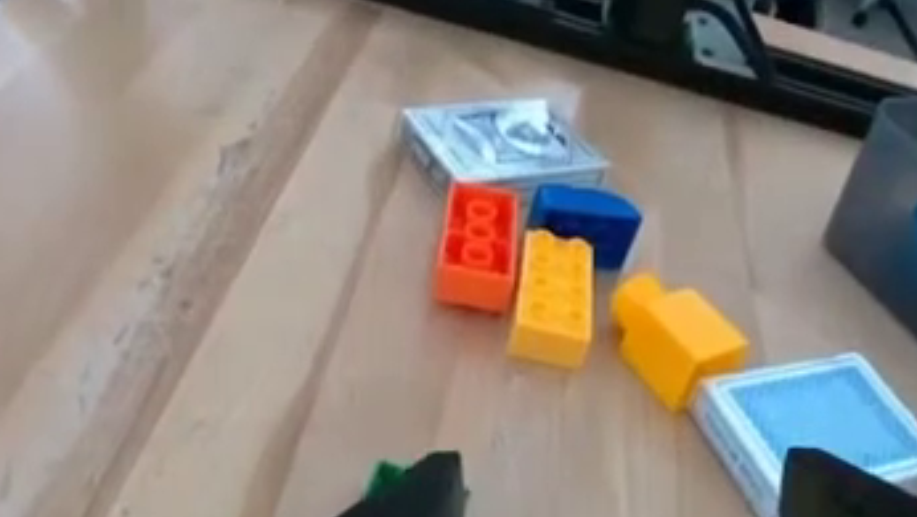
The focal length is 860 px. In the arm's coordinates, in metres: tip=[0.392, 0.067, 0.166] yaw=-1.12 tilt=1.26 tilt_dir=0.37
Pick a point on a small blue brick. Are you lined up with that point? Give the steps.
Small blue brick: pixel (581, 213)
Going straight down, the gripper lands: below the picture
Error right in the picture ≈ 0.037 m
Error up in the picture ≈ 0.267 m
Picture right, in the arm's axes = (cos(yaw), sin(yaw)) = (cos(-1.12), sin(-1.12)) = (0.436, -0.900)
Picture up, in the arm's axes = (-sin(yaw), cos(yaw)) = (0.900, 0.436)
Move = error right × picture right + error up × picture up = 0.037 × (0.436, -0.900) + 0.267 × (0.900, 0.436) = (0.256, 0.083) m
Goal = tip + move = (0.392, 0.067) + (0.256, 0.083) = (0.648, 0.150) m
Distance to move = √(0.256² + 0.083²) = 0.269 m
Lined up (within 0.02 m)? 0.269 ≥ 0.02, so no
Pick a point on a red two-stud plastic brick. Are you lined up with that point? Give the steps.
Red two-stud plastic brick: pixel (483, 210)
Going straight down, the gripper lands: below the picture
Error right in the picture ≈ -0.007 m
Error up in the picture ≈ 0.267 m
Picture right, in the arm's axes = (cos(yaw), sin(yaw)) = (cos(-1.12), sin(-1.12)) = (0.436, -0.900)
Picture up, in the arm's axes = (-sin(yaw), cos(yaw)) = (0.900, 0.436)
Move = error right × picture right + error up × picture up = -0.007 × (0.436, -0.900) + 0.267 × (0.900, 0.436) = (0.237, 0.123) m
Goal = tip + move = (0.392, 0.067) + (0.237, 0.123) = (0.629, 0.190) m
Distance to move = √(0.237² + 0.123²) = 0.267 m
Lined up (within 0.02 m)? 0.267 ≥ 0.02, so no
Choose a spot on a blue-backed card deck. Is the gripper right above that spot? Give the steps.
Blue-backed card deck: pixel (825, 406)
Going straight down, the gripper lands: below the picture
Error right in the picture ≈ 0.144 m
Error up in the picture ≈ 0.188 m
Picture right, in the arm's axes = (cos(yaw), sin(yaw)) = (cos(-1.12), sin(-1.12)) = (0.436, -0.900)
Picture up, in the arm's axes = (-sin(yaw), cos(yaw)) = (0.900, 0.436)
Move = error right × picture right + error up × picture up = 0.144 × (0.436, -0.900) + 0.188 × (0.900, 0.436) = (0.232, -0.048) m
Goal = tip + move = (0.392, 0.067) + (0.232, -0.048) = (0.624, 0.019) m
Distance to move = √(0.232² + (-0.048)²) = 0.237 m
Lined up (within 0.02 m)? 0.237 ≥ 0.02, so no
